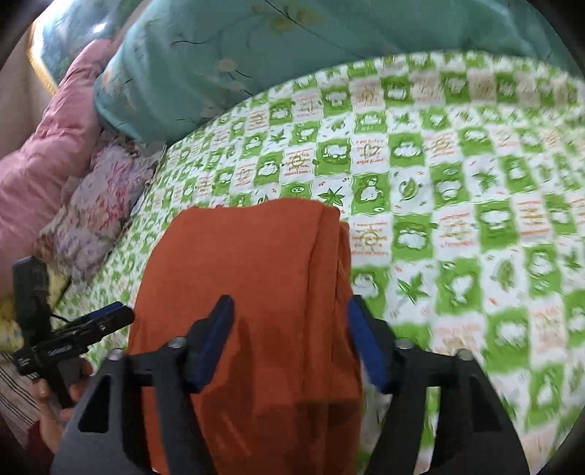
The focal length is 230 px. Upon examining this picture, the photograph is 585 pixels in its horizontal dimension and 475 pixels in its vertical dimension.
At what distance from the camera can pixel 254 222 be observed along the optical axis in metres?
0.187

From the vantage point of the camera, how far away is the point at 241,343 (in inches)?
5.15

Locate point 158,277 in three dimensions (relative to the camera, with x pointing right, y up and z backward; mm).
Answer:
(-137, -38, -205)

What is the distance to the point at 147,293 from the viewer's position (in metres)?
0.199

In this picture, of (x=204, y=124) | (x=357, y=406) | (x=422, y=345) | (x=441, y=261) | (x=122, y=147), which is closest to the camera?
(x=357, y=406)

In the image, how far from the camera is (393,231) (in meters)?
0.178

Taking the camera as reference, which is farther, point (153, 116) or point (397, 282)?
point (153, 116)

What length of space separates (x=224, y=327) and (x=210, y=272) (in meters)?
0.084

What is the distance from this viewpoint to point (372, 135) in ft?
0.707

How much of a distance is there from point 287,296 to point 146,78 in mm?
492

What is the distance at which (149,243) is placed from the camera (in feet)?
1.127

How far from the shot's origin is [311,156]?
23.6cm

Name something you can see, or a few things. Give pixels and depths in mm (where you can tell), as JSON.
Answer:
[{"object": "floral pillow", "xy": [99, 205], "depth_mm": 394}, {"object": "pink quilt", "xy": [48, 146]}]

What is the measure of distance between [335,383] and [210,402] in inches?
3.27

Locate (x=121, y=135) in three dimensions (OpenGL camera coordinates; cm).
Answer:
(-45.8, 28.9, -43.4)

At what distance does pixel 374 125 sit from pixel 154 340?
320 millimetres

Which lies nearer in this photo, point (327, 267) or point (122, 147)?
point (327, 267)

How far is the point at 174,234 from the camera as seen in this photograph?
0.243 meters
